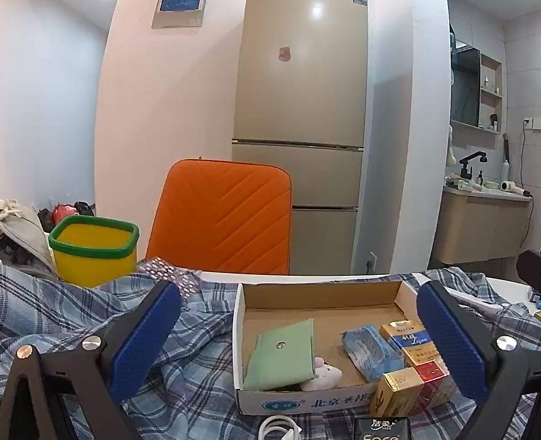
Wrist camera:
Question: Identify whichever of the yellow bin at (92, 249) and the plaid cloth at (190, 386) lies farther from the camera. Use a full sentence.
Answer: Between the yellow bin at (92, 249) and the plaid cloth at (190, 386), the object deeper in the scene is the yellow bin.

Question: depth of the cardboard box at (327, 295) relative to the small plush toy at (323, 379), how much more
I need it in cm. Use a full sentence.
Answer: The depth of the cardboard box at (327, 295) exceeds that of the small plush toy at (323, 379) by 15.4 cm.

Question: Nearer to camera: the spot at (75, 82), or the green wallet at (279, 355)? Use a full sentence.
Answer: Of the spot at (75, 82) and the green wallet at (279, 355), the lower depth value goes to the green wallet at (279, 355).

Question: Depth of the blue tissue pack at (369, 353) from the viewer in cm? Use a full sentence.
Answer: The estimated depth of the blue tissue pack at (369, 353) from the camera is 26.6 cm.

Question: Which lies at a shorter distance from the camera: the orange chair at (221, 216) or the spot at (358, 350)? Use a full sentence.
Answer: Of the spot at (358, 350) and the orange chair at (221, 216), the one nearer the lens is the spot at (358, 350).

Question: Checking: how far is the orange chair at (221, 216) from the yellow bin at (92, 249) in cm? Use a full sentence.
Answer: The distance separating the orange chair at (221, 216) and the yellow bin at (92, 249) is roughly 38.0 cm.

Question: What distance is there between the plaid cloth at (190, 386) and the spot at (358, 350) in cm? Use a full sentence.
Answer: Between the plaid cloth at (190, 386) and the spot at (358, 350), the distance is 18.3 cm.

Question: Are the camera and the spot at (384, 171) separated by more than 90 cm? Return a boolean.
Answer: true

